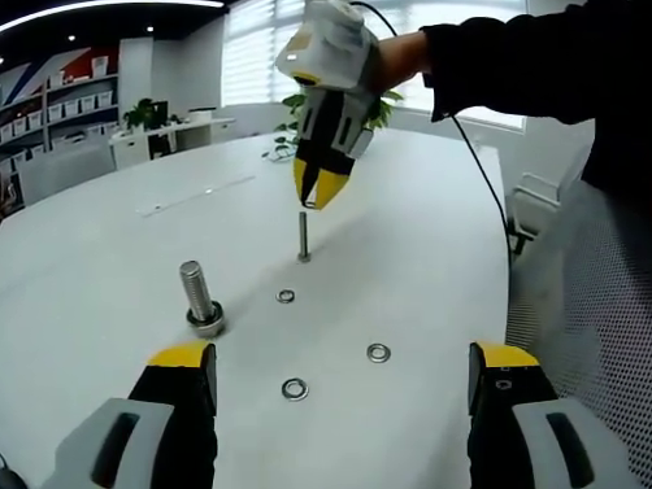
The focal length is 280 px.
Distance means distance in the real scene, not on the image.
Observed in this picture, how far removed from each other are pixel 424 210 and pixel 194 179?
55.4cm

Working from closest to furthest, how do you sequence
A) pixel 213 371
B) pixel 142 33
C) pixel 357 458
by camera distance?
pixel 213 371, pixel 357 458, pixel 142 33

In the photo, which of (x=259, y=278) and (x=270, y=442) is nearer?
(x=270, y=442)

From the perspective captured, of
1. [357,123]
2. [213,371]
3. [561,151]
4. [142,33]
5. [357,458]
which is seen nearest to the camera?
[213,371]

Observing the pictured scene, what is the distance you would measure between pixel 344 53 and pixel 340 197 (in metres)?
0.358

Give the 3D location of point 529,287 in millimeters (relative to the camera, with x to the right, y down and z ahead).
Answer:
(243, 56, 262)

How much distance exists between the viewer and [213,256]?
1.089ft

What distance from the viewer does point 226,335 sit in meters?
0.221

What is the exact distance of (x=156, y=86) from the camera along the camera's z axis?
3.927 meters

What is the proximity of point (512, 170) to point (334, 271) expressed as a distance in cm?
218.5

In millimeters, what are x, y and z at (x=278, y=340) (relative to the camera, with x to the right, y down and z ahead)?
(-40, 82, 221)

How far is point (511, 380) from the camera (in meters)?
0.072

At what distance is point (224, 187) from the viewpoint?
1.895 ft

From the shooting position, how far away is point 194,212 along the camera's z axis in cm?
45.5

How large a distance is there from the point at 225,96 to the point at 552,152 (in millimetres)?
4399

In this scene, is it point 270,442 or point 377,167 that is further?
point 377,167

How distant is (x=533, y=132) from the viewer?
5.127 feet

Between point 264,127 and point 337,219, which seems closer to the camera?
point 337,219

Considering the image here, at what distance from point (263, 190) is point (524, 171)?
2.121 m

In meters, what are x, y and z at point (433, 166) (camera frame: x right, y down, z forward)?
(0.351, -0.253, 0.827)

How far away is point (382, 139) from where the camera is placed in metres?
1.288

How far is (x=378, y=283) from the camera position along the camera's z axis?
0.968ft

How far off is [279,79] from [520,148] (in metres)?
2.950
